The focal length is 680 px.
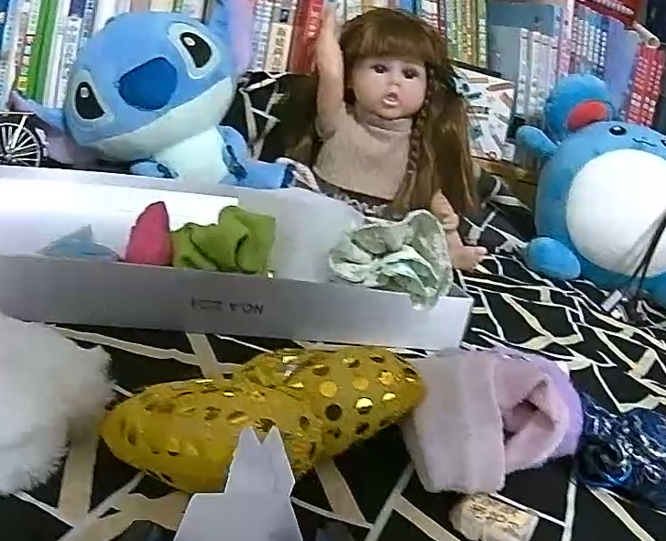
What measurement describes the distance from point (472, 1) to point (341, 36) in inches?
10.26

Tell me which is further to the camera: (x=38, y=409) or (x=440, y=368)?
(x=440, y=368)

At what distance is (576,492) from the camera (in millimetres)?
284

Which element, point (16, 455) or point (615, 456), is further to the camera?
point (615, 456)

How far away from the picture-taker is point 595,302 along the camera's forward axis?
616 millimetres

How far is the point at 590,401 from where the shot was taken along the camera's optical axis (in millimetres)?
308

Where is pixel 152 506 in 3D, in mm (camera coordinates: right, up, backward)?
(-58, -76, -208)

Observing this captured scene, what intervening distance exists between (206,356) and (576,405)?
177 mm

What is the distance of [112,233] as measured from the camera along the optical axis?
462mm

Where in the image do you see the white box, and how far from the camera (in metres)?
[192,305], 0.337 metres

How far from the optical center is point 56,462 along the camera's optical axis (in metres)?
0.200

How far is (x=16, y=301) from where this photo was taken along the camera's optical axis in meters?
0.306

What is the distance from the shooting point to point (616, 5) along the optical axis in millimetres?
819

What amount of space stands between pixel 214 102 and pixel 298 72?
16.5 centimetres

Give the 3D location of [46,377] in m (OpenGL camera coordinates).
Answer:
(-0.093, -0.033, -0.207)

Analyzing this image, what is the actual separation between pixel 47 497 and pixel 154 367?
108 mm

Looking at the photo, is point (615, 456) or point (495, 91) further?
point (495, 91)

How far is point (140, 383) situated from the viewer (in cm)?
28.3
